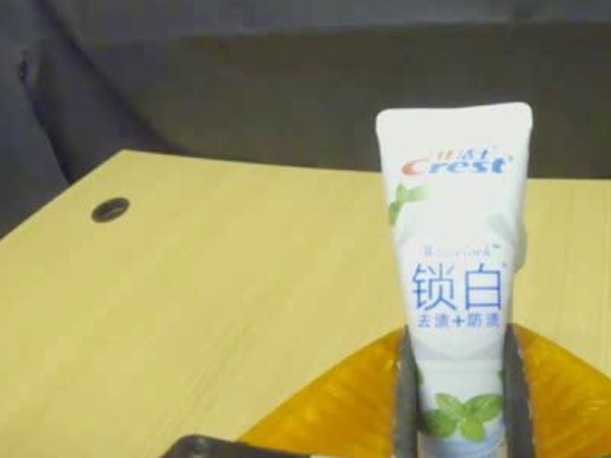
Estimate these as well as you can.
What is the depth value of the surface at (372, 451)? I need it in mm.
around 90 mm
How long would a straight line from the surface at (316, 31) to the surface at (444, 183) be? I need it in mm.
around 399 mm
how far apart the surface at (354, 218) and the surface at (175, 187)
I need it in mm.
around 240 mm
Please report the distance between the lens and the surface at (158, 93). I need it in mm.
around 640 mm
